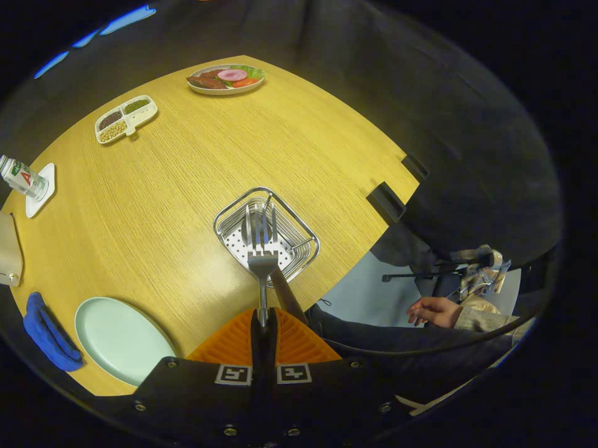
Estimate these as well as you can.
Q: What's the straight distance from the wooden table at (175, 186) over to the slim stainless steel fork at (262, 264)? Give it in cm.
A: roughly 24 cm
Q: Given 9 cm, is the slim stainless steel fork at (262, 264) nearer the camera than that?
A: No.
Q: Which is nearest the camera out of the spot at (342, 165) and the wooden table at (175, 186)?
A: The wooden table at (175, 186) is closer to the camera.
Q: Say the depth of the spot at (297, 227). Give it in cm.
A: 31 cm from the camera.
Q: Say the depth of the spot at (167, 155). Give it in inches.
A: I'd estimate 11 in.
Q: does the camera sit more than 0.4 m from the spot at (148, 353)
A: No.
